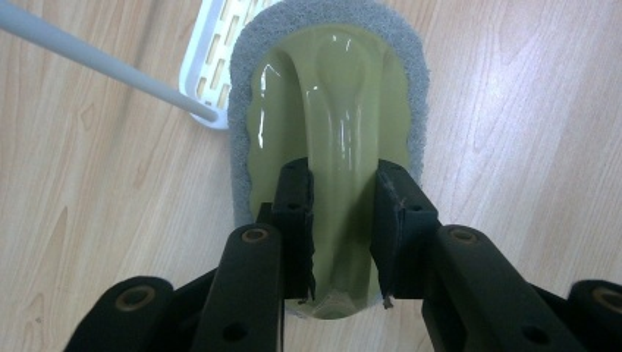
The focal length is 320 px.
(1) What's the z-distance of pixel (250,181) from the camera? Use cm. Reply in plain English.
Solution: Seen from the camera, pixel (250,181) lies at a depth of 13.2 centimetres.
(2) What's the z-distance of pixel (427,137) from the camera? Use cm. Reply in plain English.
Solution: Seen from the camera, pixel (427,137) lies at a depth of 21.5 centimetres.
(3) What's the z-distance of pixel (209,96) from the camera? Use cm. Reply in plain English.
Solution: Seen from the camera, pixel (209,96) lies at a depth of 22.0 centimetres.
